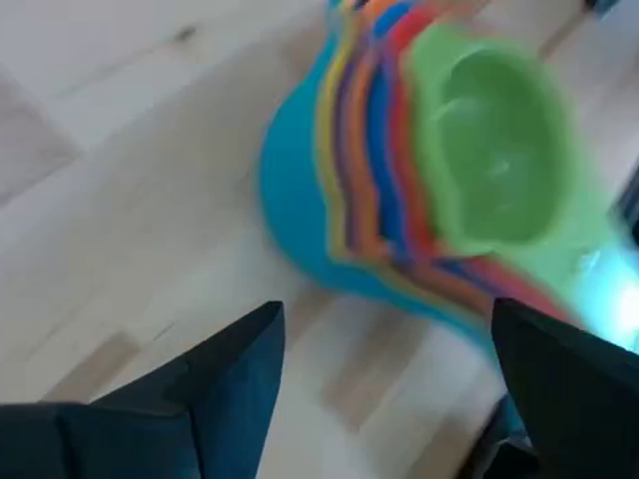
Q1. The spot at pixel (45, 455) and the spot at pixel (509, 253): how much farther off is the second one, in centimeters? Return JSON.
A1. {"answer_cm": 6.9}

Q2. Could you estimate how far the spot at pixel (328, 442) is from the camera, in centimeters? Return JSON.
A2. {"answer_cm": 15.9}

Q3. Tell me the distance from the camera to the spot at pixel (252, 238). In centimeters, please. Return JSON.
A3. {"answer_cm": 15.1}

